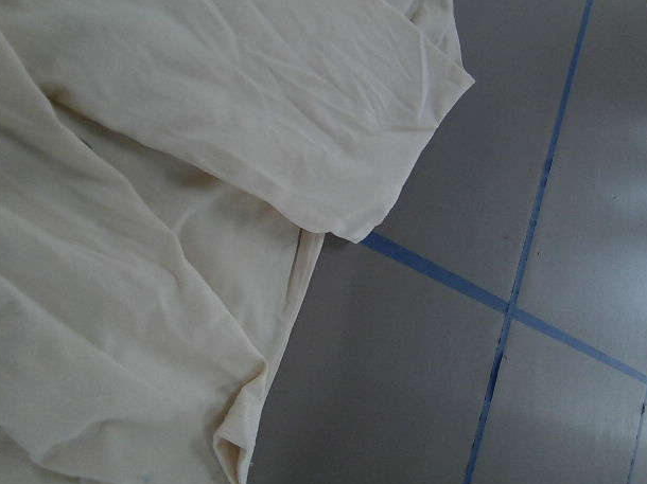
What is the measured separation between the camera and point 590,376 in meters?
0.526

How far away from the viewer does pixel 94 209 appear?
0.616 feet

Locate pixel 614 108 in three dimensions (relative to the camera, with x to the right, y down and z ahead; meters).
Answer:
(0.302, -0.139, 0.512)

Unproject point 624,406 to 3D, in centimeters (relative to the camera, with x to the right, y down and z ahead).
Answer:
(37.0, 20.3, 60.3)

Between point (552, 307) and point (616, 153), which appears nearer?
point (552, 307)

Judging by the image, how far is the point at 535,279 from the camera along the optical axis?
42.9cm

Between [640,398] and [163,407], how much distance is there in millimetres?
661

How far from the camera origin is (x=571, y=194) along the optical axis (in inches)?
18.21

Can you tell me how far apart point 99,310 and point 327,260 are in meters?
0.124

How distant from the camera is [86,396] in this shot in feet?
0.602

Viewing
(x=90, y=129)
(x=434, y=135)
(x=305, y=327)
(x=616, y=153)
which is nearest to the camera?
(x=90, y=129)

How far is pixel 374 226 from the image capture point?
0.893ft

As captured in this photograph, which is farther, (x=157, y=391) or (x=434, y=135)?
(x=434, y=135)

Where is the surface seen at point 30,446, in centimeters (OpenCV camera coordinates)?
(-10.6, 7.4, 17.7)

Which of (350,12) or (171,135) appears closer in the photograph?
(171,135)

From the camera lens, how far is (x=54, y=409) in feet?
0.582

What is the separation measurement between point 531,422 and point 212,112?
0.398 metres

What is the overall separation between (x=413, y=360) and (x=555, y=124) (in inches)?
9.97

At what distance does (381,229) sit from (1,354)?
0.202 m

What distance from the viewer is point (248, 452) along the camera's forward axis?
0.757 feet

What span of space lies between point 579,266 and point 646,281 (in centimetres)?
20.3

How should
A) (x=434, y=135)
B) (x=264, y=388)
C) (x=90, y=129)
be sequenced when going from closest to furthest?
(x=90, y=129)
(x=264, y=388)
(x=434, y=135)

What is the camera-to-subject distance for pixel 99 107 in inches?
7.22
